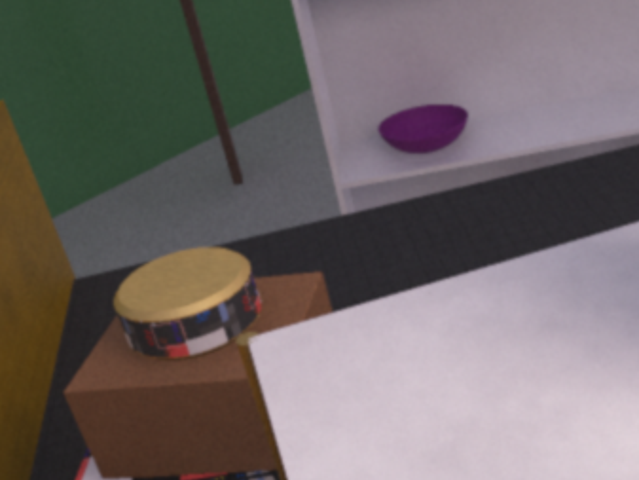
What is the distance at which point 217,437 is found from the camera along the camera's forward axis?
0.599 meters

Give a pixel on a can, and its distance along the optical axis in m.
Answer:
(188, 304), 0.592 m

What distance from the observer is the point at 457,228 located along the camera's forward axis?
110.8 cm

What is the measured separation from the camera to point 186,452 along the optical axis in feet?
1.999

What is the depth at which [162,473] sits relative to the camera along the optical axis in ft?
2.040
